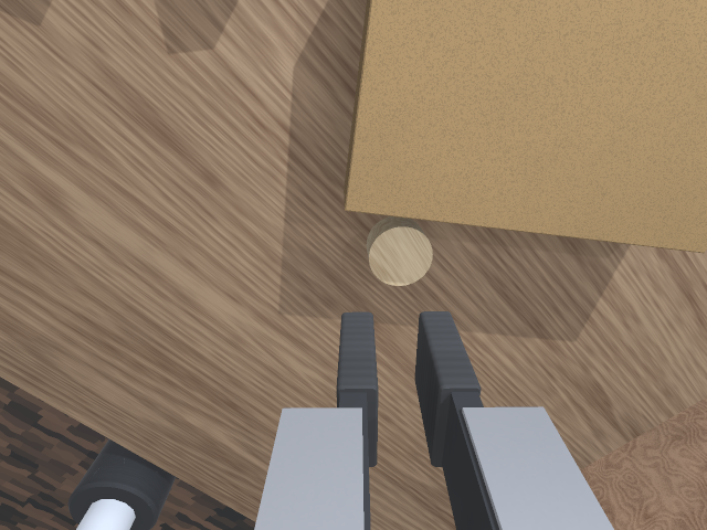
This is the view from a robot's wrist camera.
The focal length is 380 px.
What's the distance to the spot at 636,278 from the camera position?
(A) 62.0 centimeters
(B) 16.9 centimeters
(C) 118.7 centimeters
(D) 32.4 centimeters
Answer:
(D) 32.4 centimeters
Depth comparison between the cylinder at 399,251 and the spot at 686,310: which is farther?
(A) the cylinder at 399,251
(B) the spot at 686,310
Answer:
(B) the spot at 686,310
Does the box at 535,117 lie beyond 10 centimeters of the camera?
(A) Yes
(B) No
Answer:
(A) Yes
